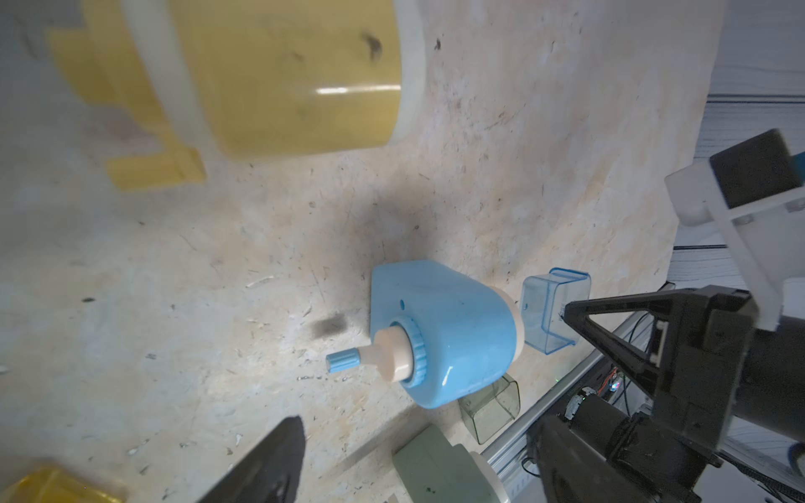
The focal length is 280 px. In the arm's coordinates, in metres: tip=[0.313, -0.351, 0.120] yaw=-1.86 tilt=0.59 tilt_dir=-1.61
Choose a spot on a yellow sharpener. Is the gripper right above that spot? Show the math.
Yellow sharpener: pixel (283, 78)
Spot straight below the gripper: (320, 299)
Offset right in the picture ≈ -0.023 m
Offset up in the picture ≈ 0.095 m
Picture right, in the arm's axes = (cos(yaw), sin(yaw)) = (cos(-1.86), sin(-1.86)) = (-0.285, -0.958)
Picture up, in the arm's axes = (-sin(yaw), cos(yaw)) = (0.958, -0.285)
Move = offset right · picture right + offset up · picture up = -0.023 · (-0.285, -0.958) + 0.095 · (0.958, -0.285) = (0.098, -0.005) m
New position = tip + move = (0.313, -0.351) + (0.098, -0.005) = (0.411, -0.356) m
Distance to move = √(0.098² + (-0.005)²) = 0.098 m
Lined up (within 0.02 m)? 0.098 ≥ 0.02, so no
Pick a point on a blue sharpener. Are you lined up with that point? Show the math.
Blue sharpener: pixel (453, 335)
Spot straight below the gripper: (320, 299)
Offset right in the picture ≈ 0.042 m
Offset up in the picture ≈ 0.002 m
Picture right, in the arm's axes = (cos(yaw), sin(yaw)) = (cos(-1.86), sin(-1.86)) = (-0.285, -0.958)
Picture up, in the arm's axes = (-sin(yaw), cos(yaw)) = (0.958, -0.285)
Move = offset right · picture right + offset up · picture up = 0.042 · (-0.285, -0.958) + 0.002 · (0.958, -0.285) = (-0.010, -0.041) m
New position = tip + move = (0.313, -0.351) + (-0.010, -0.041) = (0.303, -0.392) m
Distance to move = √((-0.010)² + (-0.041)²) = 0.042 m
Lined up (within 0.02 m)? 0.042 ≥ 0.02, so no
